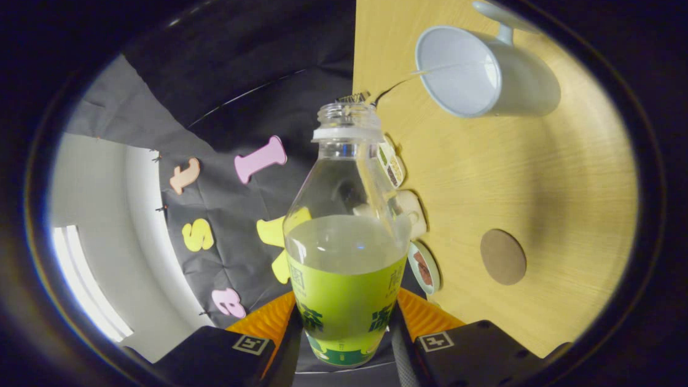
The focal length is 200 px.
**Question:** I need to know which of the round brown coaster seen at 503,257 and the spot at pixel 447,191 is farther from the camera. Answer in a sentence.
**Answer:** The spot at pixel 447,191 sits farther back.

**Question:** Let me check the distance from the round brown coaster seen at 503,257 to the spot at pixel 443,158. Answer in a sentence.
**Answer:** My estimate is 27.3cm.

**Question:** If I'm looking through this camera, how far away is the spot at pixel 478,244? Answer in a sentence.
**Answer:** I'd say 35.1cm.

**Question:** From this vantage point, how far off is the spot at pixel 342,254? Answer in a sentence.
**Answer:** The spot at pixel 342,254 sits about 7.7cm away.

